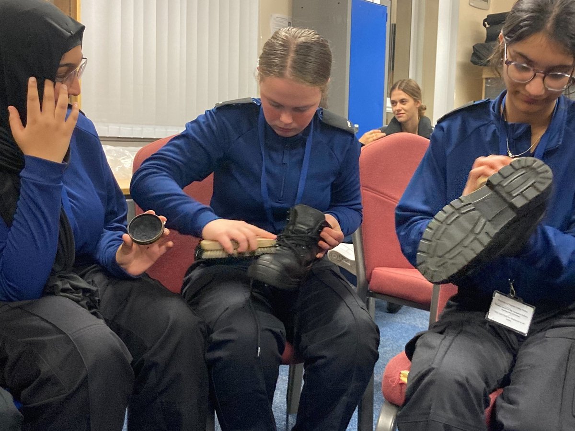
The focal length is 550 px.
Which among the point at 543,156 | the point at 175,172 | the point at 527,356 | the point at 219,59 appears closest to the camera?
the point at 527,356

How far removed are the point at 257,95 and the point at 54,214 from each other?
2490mm

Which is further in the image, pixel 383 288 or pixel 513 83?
pixel 383 288

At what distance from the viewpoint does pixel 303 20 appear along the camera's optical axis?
3432 mm

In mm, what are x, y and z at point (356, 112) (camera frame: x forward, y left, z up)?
(3561, -448, 673)

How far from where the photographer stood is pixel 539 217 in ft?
2.74

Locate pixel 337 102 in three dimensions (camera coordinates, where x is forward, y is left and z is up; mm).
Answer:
(3441, -313, 714)

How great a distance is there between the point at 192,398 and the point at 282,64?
0.71 m

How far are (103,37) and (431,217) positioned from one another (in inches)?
86.0

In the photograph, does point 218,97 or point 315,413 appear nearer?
point 315,413

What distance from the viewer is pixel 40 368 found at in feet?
2.65

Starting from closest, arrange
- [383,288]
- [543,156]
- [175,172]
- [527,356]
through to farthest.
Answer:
[527,356]
[543,156]
[175,172]
[383,288]

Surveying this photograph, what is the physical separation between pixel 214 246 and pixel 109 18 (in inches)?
81.5

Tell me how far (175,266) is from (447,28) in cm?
393

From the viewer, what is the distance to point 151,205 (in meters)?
1.21

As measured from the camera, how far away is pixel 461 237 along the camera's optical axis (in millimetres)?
806

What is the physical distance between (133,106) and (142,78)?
16 centimetres

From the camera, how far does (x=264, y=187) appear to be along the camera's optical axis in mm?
1243

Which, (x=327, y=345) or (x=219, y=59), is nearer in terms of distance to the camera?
(x=327, y=345)

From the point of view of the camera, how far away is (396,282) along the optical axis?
5.08 ft

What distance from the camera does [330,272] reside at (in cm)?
123

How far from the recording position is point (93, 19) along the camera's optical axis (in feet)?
8.69

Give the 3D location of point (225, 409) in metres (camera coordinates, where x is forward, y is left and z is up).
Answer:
(1.00, 0.11, -0.36)
